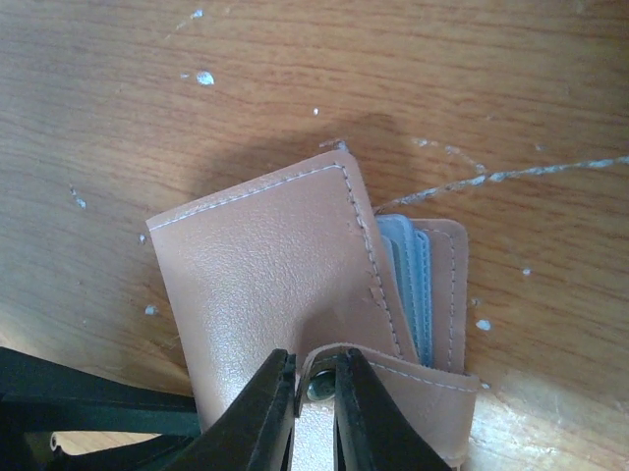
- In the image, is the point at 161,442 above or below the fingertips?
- Below
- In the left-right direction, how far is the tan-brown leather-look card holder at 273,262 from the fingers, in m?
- Left: 0.012 m
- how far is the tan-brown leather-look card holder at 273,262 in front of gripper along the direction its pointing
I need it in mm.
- 15 mm
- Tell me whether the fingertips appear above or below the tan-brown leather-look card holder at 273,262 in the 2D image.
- Below
